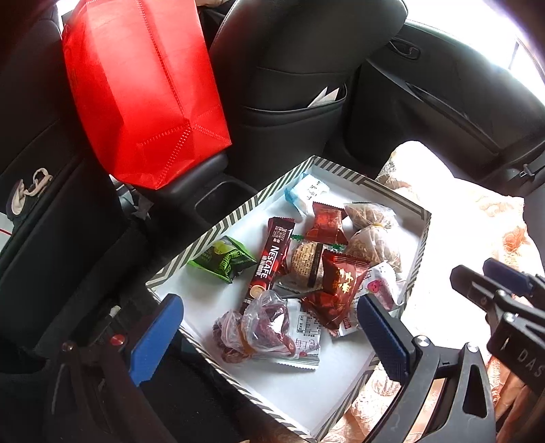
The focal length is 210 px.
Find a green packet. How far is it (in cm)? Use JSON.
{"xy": [225, 259], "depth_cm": 21.8}
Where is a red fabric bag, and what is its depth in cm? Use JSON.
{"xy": [143, 89], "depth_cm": 15.2}
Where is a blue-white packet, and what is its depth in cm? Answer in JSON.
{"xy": [307, 193], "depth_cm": 29.5}
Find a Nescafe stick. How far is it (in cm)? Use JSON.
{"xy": [273, 261], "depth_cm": 22.5}
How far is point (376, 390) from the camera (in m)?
0.139
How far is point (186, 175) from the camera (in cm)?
27.4
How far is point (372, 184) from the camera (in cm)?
29.7
